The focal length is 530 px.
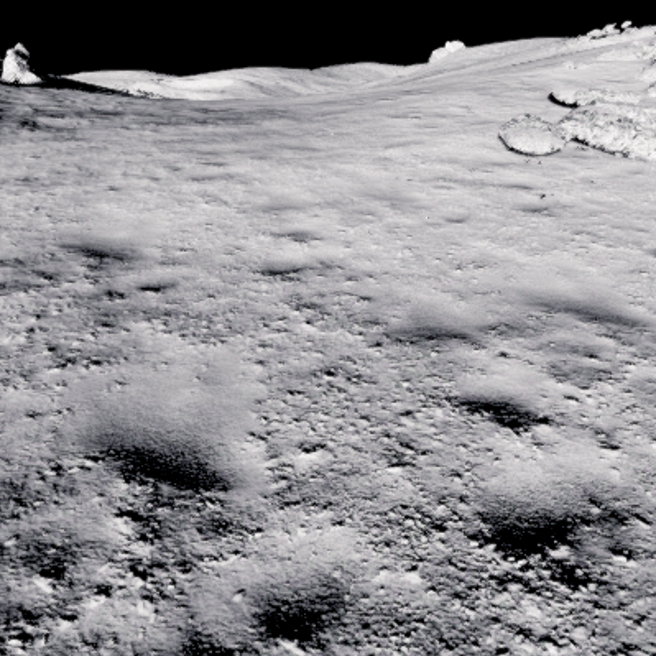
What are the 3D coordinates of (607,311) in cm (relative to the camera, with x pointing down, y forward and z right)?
(-17, 515, 292)

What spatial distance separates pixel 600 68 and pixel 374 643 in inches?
714

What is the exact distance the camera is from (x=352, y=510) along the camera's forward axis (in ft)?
10.9

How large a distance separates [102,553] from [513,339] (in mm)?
3486

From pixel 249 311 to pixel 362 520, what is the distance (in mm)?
2781

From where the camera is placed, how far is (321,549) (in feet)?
10.2

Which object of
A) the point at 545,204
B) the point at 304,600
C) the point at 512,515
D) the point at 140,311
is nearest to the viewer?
the point at 304,600

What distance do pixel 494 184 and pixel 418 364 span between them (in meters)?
5.47

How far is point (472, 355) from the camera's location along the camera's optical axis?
15.0ft

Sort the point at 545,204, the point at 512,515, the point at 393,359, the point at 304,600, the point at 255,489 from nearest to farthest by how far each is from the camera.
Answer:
the point at 304,600 → the point at 512,515 → the point at 255,489 → the point at 393,359 → the point at 545,204

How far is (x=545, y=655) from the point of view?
2.54 meters

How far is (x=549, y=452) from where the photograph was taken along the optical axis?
3596 millimetres

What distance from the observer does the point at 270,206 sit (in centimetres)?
826

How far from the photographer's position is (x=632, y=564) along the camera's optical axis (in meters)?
2.88

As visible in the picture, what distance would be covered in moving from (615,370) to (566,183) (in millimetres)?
5381

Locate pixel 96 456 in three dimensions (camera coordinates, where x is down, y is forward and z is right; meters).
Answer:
(0.80, 3.84, -1.47)

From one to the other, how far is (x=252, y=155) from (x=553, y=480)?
9.49 meters

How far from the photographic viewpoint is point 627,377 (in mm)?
4237

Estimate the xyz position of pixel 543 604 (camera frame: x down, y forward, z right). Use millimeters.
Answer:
(1393, 2752, 1116)

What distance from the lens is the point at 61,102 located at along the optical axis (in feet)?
74.1

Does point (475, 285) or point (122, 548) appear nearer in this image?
point (122, 548)

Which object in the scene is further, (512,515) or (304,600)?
(512,515)

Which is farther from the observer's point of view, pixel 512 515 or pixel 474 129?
pixel 474 129
